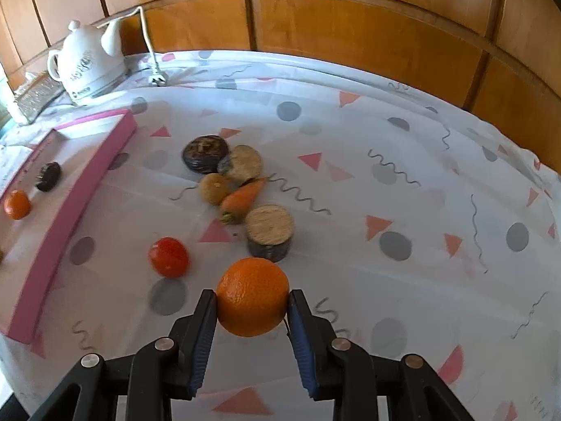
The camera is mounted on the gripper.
Scanning this photo from top to bottom, which do you reach first, the red tomato at (169,256) or the yellowish ball?

The yellowish ball.

Suppose the planner mirrors the frame horizontally. Which side, right or left, holds the pink box at (68,210)?

Right.

